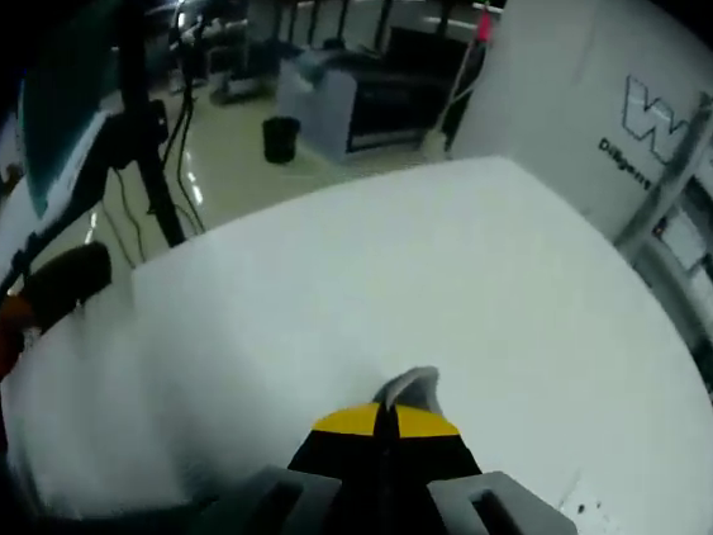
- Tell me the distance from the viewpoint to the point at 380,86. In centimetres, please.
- roughly 149.7 centimetres
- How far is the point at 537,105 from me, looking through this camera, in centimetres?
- roughly 141.8 centimetres
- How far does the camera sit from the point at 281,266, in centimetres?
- roughly 25.2 centimetres
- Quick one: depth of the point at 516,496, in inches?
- roughly 1.7 inches
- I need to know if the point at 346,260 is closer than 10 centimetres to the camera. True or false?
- false
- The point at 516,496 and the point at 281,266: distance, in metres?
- roughly 0.246 metres
